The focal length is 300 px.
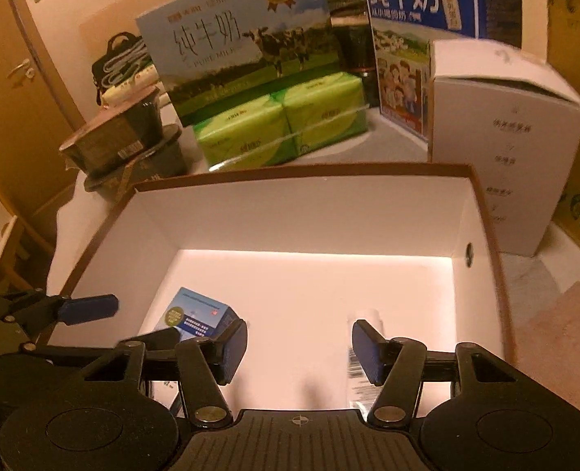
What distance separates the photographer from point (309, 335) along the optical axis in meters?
0.27

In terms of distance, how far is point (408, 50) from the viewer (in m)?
0.35

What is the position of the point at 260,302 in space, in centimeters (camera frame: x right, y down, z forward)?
(-3.0, 6.9, 31.0)

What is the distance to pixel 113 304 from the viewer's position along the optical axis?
0.22m

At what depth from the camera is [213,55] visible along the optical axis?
383mm

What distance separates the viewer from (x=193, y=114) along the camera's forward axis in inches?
17.15

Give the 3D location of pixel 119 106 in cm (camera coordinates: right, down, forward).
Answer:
(-29.7, -23.0, 44.1)

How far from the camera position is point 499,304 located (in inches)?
5.42

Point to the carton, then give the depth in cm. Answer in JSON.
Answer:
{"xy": [202, 313], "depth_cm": 26.7}

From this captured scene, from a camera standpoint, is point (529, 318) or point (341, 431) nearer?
point (341, 431)

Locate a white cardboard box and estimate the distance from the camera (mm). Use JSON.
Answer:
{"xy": [501, 142], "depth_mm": 192}

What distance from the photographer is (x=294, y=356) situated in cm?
26.2

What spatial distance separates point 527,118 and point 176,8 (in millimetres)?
431

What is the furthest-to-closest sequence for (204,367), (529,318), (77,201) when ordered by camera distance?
(77,201) → (529,318) → (204,367)

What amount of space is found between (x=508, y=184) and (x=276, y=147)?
0.32 meters

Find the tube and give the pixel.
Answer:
(357, 373)

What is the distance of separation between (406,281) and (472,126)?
0.16 meters

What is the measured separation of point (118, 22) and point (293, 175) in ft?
4.88

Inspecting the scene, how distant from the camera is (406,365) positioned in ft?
0.24

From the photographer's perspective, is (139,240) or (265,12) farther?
(265,12)
